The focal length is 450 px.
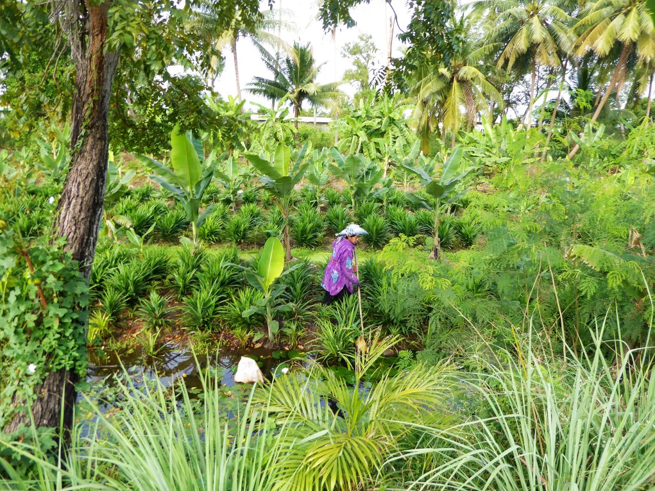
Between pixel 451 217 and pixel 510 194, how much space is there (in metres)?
6.32

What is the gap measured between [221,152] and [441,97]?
13.7m

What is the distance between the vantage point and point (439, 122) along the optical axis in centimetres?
2471

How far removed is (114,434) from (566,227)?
3.72 metres

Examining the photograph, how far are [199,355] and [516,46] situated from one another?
84.3 feet

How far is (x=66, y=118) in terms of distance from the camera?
12.3 feet

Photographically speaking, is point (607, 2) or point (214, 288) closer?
point (214, 288)

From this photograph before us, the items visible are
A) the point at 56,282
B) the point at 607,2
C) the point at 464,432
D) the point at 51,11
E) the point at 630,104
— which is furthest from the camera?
the point at 630,104

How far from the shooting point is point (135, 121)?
18.3 ft

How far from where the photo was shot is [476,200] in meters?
4.23

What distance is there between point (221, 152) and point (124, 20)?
11783 mm

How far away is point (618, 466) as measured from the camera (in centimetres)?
170

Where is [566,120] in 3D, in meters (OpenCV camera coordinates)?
(2.21, -1.16, 4.16)

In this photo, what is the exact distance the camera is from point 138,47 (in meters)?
3.70

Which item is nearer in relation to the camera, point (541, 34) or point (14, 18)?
point (14, 18)

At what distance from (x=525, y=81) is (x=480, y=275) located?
3434 centimetres

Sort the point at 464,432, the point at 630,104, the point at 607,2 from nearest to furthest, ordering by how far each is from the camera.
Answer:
1. the point at 464,432
2. the point at 607,2
3. the point at 630,104

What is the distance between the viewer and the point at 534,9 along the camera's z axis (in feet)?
78.5

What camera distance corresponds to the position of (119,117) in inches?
168

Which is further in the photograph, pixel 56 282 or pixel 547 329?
pixel 547 329

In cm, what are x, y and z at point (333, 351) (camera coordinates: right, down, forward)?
(8, 132, 557)

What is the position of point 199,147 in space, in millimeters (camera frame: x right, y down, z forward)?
(-2053, -1566, 7170)

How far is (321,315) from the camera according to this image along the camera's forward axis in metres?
6.23
